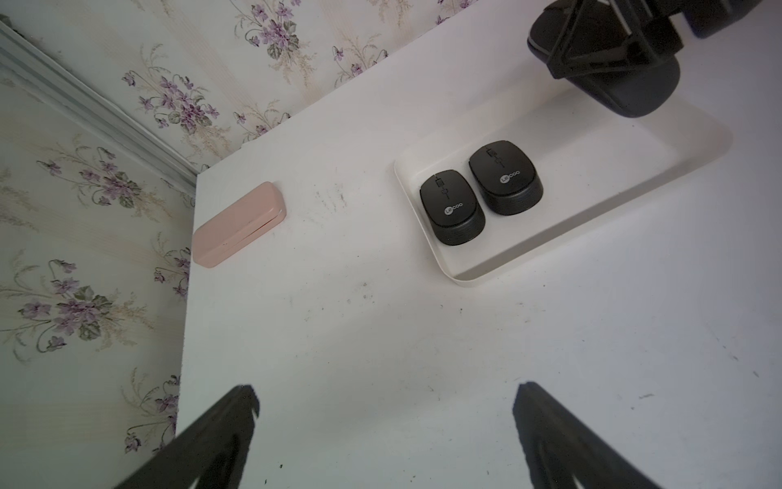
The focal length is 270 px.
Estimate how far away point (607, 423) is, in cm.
21.3
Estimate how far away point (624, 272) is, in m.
0.249
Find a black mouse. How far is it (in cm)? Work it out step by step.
Location: (452, 206)
Edge pixels: (436, 173), (467, 241)
Size in the image = √((467 − 436)² + (241 − 173)²) = 75 px
Real size ≈ 9.2 cm
Depth = focal length × real size ÷ size in the image = 270 × 9.2 ÷ 75 = 33.1 cm
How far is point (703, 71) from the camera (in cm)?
29.7
